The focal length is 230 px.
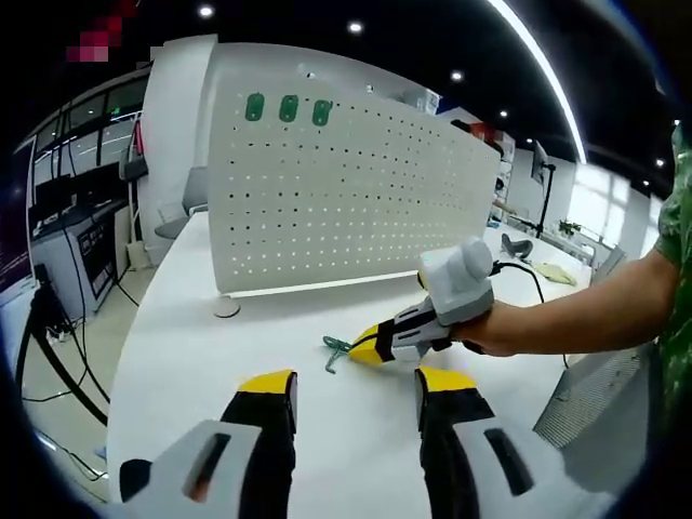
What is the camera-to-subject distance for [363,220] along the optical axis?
41.9 cm

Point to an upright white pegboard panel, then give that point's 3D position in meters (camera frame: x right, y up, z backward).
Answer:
[346, 195], at (-0.009, 0.120, -0.382)

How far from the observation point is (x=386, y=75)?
2.410m

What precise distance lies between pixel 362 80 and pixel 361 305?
318.3 centimetres

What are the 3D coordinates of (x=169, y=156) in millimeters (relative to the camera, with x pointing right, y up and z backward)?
(-1832, 1086, -1544)

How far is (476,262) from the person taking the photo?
6.95 inches

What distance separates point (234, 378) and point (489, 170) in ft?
2.412

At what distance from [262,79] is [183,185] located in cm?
226.7

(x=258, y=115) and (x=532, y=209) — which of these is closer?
(x=258, y=115)

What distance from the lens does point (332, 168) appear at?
1.145 feet

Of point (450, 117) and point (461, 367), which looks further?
point (450, 117)

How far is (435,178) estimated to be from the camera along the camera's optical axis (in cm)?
45.1

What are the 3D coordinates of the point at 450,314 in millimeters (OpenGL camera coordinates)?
(93, -47, -199)

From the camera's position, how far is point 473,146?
461 mm

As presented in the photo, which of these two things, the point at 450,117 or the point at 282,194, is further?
the point at 450,117

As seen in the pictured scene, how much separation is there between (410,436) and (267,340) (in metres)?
0.223

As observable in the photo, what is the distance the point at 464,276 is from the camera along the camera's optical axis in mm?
185

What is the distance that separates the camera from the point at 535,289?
1.819 feet
